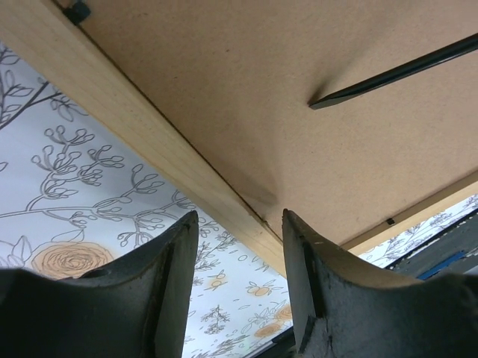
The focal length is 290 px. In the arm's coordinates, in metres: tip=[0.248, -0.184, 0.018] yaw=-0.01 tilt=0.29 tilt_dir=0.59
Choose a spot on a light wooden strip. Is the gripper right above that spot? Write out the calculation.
Light wooden strip: at (35, 29)
Where the gripper would land: (238, 216)
Gap right in the picture ≈ -0.056 m
Gap up in the picture ≈ 0.092 m
Picture right, in the arm's axes = (cos(yaw), sin(yaw)) = (cos(-0.01), sin(-0.01)) = (1.000, -0.010)
Picture up, in the arm's axes = (-sin(yaw), cos(yaw)) = (0.010, 1.000)
Move = gap right · picture right + gap up · picture up = -0.056 · (1.000, -0.010) + 0.092 · (0.010, 1.000) = (-0.055, 0.093) m
Goal = tip + move = (0.248, -0.184) + (-0.055, 0.093) = (0.193, -0.091) m
Distance to move = √((-0.055)² + 0.093²) = 0.108 m
Lined up (within 0.02 m)? 0.108 ≥ 0.02, so no
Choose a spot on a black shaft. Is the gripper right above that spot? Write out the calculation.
Black shaft: at (352, 92)
Where the gripper would land: (238, 216)
Gap right in the picture ≈ 0.041 m
Gap up in the picture ≈ 0.066 m
Picture right, in the arm's axes = (cos(yaw), sin(yaw)) = (cos(-0.01), sin(-0.01)) = (1.000, -0.010)
Picture up, in the arm's axes = (-sin(yaw), cos(yaw)) = (0.010, 1.000)
Move = gap right · picture right + gap up · picture up = 0.041 · (1.000, -0.010) + 0.066 · (0.010, 1.000) = (0.042, 0.066) m
Goal = tip + move = (0.248, -0.184) + (0.042, 0.066) = (0.290, -0.118) m
Distance to move = √(0.042² + 0.066²) = 0.078 m
Lined up (within 0.02 m)? 0.078 ≥ 0.02, so no
